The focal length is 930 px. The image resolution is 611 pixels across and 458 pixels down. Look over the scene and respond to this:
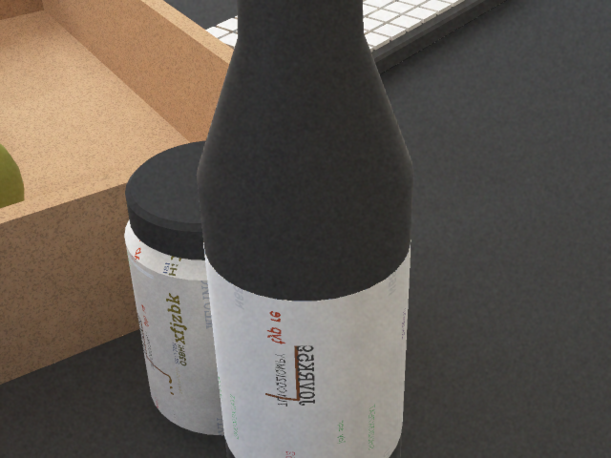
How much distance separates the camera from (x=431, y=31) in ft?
2.140

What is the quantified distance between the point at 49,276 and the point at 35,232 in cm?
2.2

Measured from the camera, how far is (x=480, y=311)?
42.0 centimetres

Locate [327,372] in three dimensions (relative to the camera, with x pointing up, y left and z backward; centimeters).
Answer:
(-4.0, -0.6, -26.2)

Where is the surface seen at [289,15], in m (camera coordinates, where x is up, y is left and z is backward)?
(0.050, 0.004, -0.217)

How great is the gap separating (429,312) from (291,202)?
0.202 m

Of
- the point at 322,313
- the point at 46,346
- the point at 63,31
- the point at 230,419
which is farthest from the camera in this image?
the point at 63,31

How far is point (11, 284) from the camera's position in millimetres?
369

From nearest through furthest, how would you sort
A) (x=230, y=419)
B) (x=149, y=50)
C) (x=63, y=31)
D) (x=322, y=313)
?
(x=322, y=313)
(x=230, y=419)
(x=149, y=50)
(x=63, y=31)

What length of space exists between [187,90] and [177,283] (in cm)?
23.2

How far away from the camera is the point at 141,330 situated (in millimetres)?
349

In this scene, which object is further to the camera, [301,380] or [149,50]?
[149,50]

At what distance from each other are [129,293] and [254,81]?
19.7cm

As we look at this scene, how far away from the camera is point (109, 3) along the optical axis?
23.24 inches

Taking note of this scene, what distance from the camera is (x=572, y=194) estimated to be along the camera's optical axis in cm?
49.7

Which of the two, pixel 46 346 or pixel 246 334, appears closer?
pixel 246 334

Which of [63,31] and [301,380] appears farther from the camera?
[63,31]

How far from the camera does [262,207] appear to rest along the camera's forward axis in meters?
0.235

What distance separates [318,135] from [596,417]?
0.201m

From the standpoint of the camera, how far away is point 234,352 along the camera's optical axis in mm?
270

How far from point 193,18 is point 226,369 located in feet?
1.585

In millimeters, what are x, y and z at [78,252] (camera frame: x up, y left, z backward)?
(-9, 92, -379)

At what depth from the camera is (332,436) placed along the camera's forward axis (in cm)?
27.7
